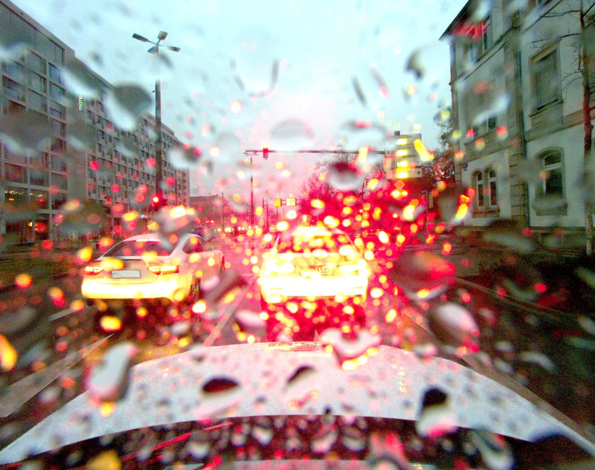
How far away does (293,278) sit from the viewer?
197 inches

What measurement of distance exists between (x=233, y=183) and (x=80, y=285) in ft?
146

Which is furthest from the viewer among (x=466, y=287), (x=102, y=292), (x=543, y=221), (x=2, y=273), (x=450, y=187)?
(x=450, y=187)

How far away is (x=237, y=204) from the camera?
48715 mm

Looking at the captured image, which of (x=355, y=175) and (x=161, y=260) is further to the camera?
(x=355, y=175)

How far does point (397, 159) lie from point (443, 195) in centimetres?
280

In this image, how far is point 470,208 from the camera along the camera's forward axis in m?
17.5

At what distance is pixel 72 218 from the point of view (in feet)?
187

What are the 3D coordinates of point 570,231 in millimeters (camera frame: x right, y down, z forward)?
(9485, -137, 11443)

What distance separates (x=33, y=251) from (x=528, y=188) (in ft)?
96.7

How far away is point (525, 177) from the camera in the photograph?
13308 mm

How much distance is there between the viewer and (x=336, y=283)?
499cm

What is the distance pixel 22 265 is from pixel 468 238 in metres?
21.5

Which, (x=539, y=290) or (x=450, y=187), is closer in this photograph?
(x=539, y=290)

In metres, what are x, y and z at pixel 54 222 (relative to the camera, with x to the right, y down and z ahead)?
(-41.25, -2.07, 52.86)

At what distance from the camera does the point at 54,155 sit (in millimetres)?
53179

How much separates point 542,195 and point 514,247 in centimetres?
237

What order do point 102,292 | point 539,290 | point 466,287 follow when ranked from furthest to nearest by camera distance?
point 466,287, point 539,290, point 102,292

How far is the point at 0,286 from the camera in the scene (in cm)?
759

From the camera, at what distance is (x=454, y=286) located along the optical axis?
7.93 meters

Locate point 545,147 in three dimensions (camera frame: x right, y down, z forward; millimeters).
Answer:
(9387, -3282, 12272)

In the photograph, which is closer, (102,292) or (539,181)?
(102,292)

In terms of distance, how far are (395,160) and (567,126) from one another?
21.9ft
